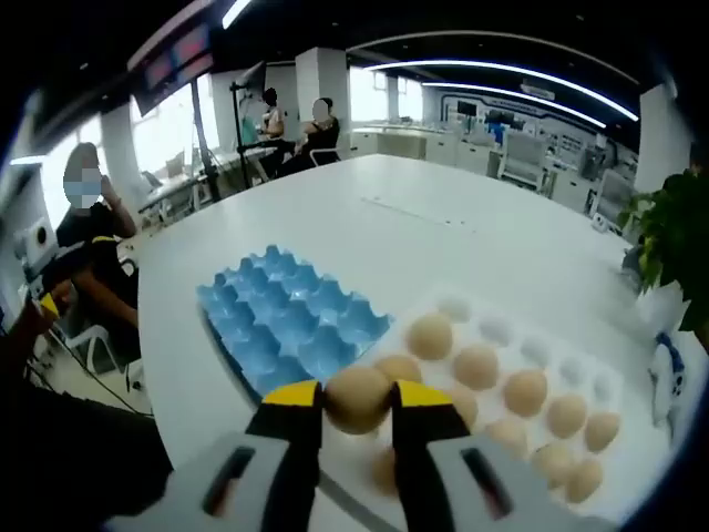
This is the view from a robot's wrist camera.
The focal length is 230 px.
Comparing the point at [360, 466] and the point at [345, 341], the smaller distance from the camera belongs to the point at [360, 466].
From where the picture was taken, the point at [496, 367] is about 15.5 centimetres away.
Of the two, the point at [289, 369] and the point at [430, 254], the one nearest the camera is the point at [289, 369].
